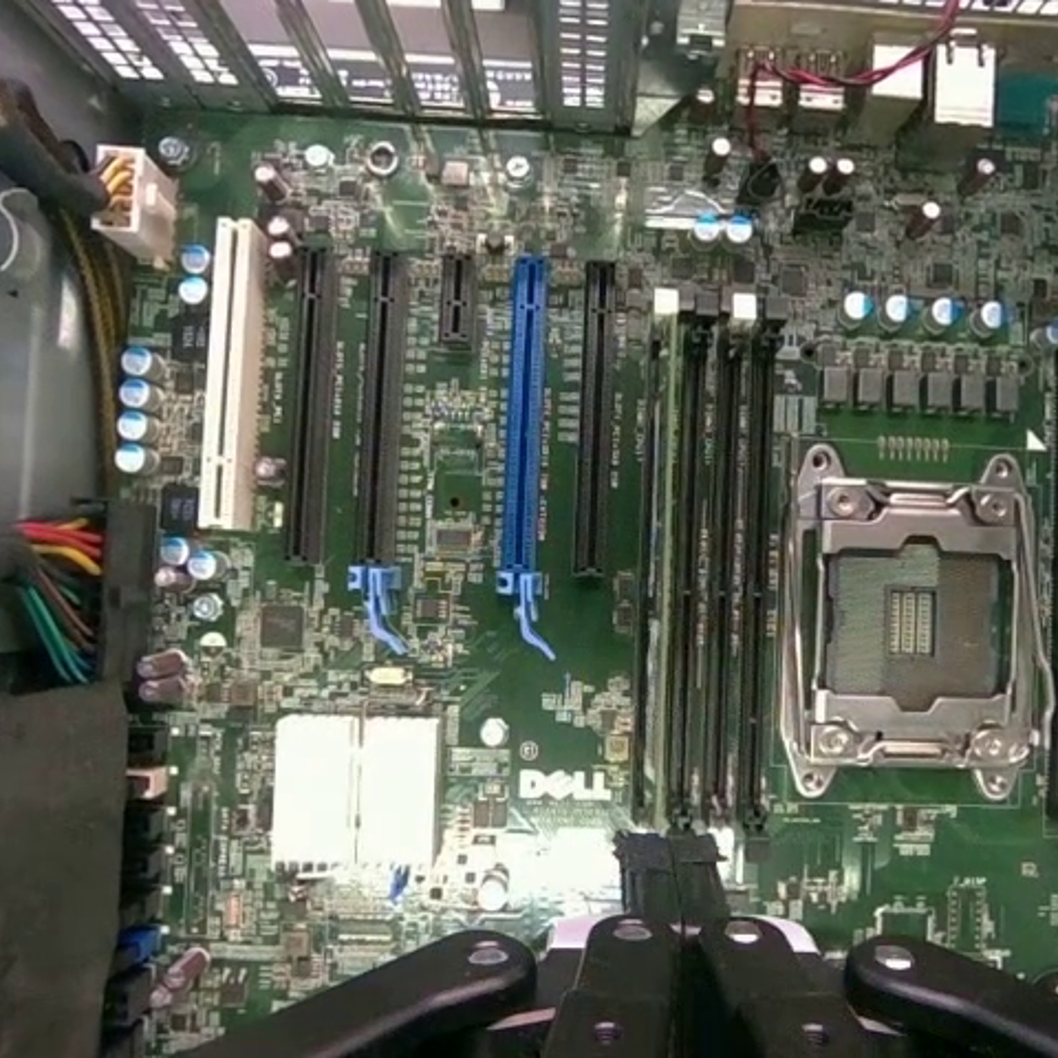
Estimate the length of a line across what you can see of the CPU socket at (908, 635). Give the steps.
True size ≈ 8.3 cm
Opposite edges: (907, 764), (910, 482)
Size in pixels = √((910 - 907)² + (764 - 482)²) = 282 px
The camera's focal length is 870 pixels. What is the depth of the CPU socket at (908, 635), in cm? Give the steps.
Depth = focal length × true size / size in pixels = 870 × 8.3 / 282 = 25.6 cm
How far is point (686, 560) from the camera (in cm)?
25.5
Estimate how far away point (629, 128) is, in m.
0.26
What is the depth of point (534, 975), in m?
0.09
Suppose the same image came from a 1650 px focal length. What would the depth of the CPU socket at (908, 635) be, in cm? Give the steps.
Depth = focal length × true size / size in pixels = 1650 × 8.3 / 282 = 48.6 cm
